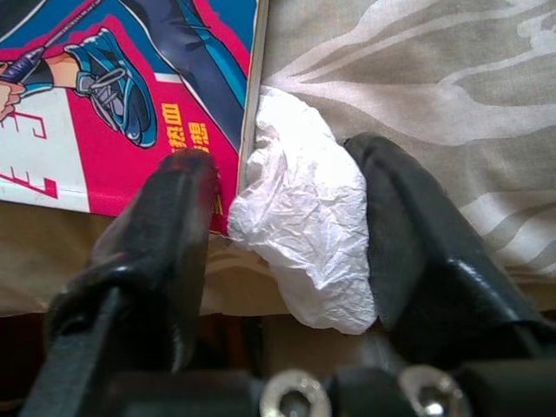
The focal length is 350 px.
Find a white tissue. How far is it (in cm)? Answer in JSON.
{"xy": [298, 215], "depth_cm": 8.7}
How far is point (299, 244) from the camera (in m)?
0.084
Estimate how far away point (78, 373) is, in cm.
5.0
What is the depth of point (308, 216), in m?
0.086
